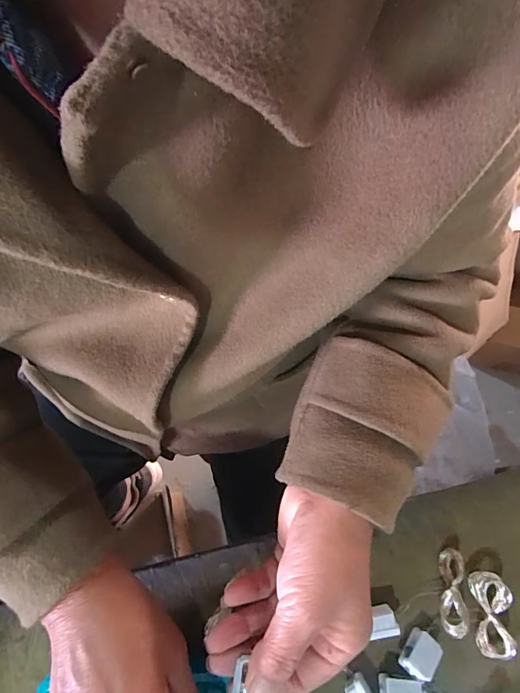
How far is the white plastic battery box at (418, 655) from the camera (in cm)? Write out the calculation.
Edges: (430, 634), (411, 676)
True span ≈ 3.2 cm
Span in the image = √((430 - 411)² + (676 - 634)²) = 46 px
Focal length ≈ 390 px
Depth = focal length · true span / span in the image = 390 · 3.2 / 46 = 27.1 cm
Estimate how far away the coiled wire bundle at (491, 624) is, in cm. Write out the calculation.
Edges: (487, 571), (500, 660)
True span ≈ 6.3 cm
Span in the image = √((500 - 487)² + (660 - 571)²) = 90 px
Depth = focal length · true span / span in the image = 390 · 6.3 / 90 = 27.3 cm
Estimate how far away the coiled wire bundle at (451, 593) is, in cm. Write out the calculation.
Edges: (448, 547), (456, 639)
True span ≈ 6.8 cm
Span in the image = √((456 - 448)² + (639 - 547)²) = 92 px
Depth = focal length · true span / span in the image = 390 · 6.8 / 92 = 28.8 cm
